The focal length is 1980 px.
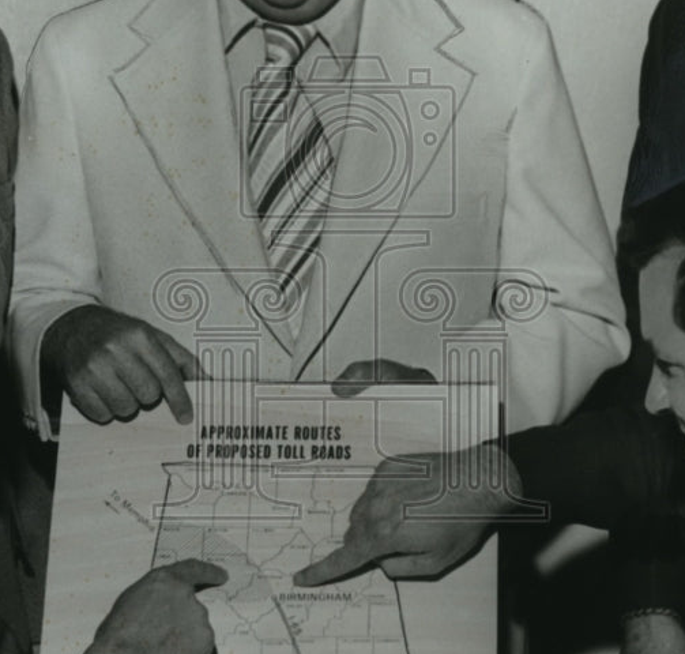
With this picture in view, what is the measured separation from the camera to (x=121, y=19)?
3.30 m

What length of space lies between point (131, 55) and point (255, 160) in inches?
10.7

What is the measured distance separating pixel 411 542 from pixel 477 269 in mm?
465

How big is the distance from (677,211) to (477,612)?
730mm

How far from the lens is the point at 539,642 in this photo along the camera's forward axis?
333 centimetres

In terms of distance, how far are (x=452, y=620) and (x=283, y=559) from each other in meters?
0.29

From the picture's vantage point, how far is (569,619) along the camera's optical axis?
3.34 meters

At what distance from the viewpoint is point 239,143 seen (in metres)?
3.27

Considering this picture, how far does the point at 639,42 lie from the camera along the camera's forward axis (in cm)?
333

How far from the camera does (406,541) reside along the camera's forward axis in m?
3.16

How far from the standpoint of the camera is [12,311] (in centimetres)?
326

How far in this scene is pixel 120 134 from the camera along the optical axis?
3275 mm

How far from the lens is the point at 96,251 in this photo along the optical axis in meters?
3.28

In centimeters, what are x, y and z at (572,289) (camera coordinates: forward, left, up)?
(327, -38, 6)

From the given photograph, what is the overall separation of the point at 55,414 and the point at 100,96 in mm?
533

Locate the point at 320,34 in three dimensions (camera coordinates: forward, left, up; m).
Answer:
(3.28, 0.04, 0.49)

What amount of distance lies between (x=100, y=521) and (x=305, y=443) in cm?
35

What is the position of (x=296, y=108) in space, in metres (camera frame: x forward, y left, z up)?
(3.28, 0.08, 0.36)
